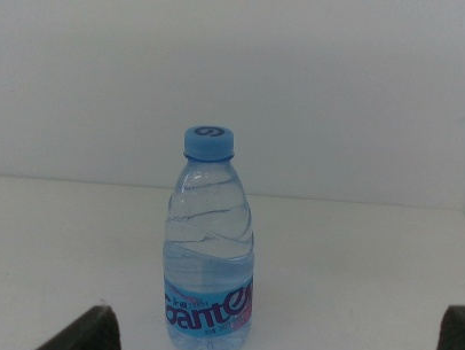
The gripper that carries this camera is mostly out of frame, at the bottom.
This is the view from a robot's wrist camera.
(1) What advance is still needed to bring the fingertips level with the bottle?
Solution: 206 mm
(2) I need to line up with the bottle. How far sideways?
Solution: left 35 mm
